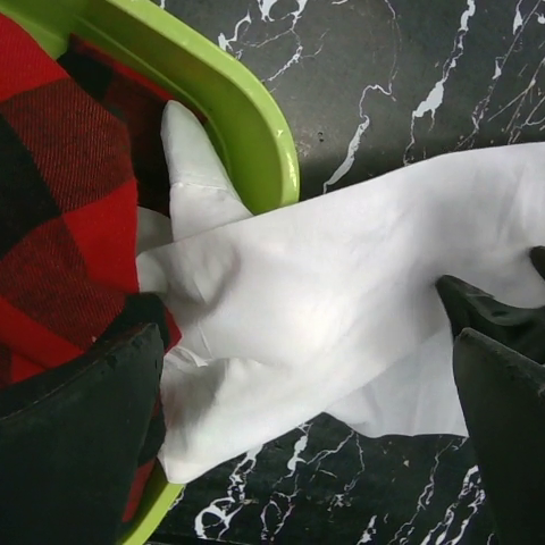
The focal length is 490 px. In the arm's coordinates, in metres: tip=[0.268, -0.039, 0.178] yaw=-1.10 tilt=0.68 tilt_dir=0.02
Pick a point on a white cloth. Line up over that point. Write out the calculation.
White cloth: at (296, 284)
Going straight down, the gripper lands at: (254, 277)
Error right in the picture ≈ 0.021 m
Error up in the picture ≈ -0.007 m
Picture right, in the arm's axes = (cos(yaw), sin(yaw)) = (cos(-1.10), sin(-1.10)) = (0.454, -0.891)
Picture up, in the arm's axes = (-sin(yaw), cos(yaw)) = (0.891, 0.454)
Move = error right · picture right + error up · picture up = 0.021 · (0.454, -0.891) + (-0.007) · (0.891, 0.454) = (0.003, -0.022) m
Target = tip + move = (0.268, -0.039) + (0.003, -0.022) = (0.271, -0.061) m
Length of the move = √(0.003² + (-0.022)²) = 0.022 m
Lined up before moving (within 0.02 m)? 0.022 ≥ 0.02, so no
